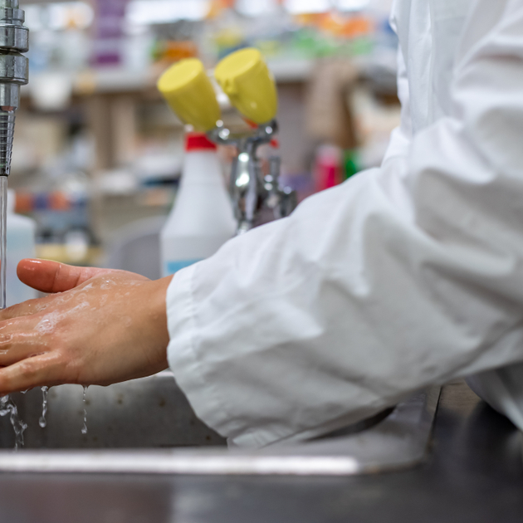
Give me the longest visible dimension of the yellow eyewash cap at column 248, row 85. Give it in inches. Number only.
3.0
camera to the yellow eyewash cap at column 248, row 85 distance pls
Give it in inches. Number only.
38.9
